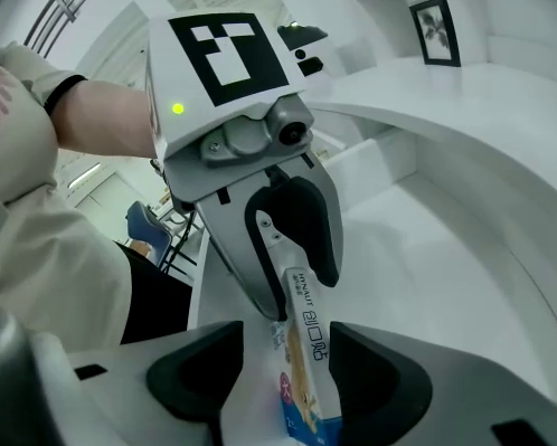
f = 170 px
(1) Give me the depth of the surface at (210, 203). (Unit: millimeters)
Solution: 109 mm.
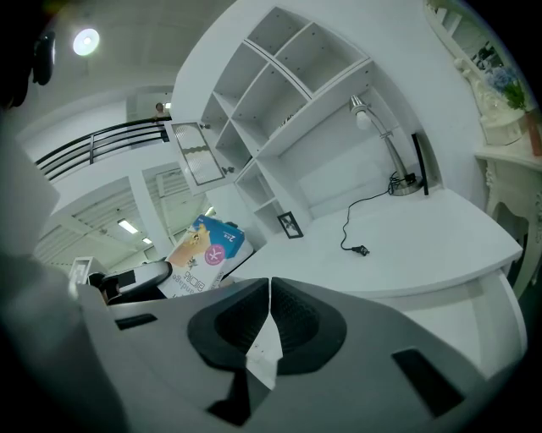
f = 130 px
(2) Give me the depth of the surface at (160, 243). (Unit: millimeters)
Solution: 1257 mm.
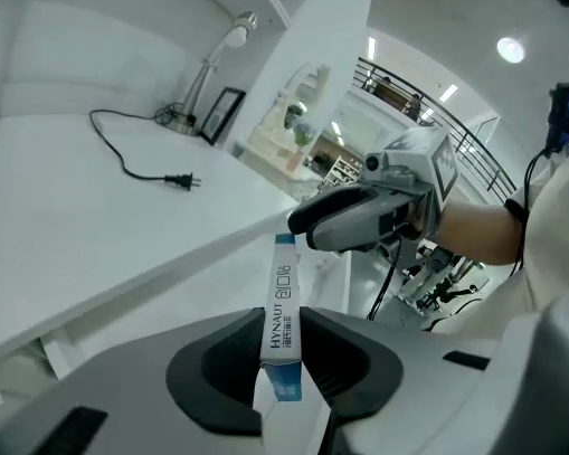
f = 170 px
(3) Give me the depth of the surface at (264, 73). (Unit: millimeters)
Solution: 456 mm.
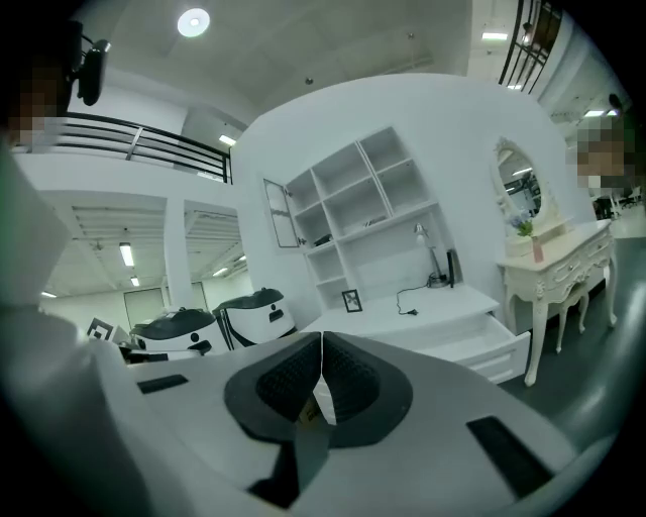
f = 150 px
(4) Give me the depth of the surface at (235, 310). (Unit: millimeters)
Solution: 1057 mm.
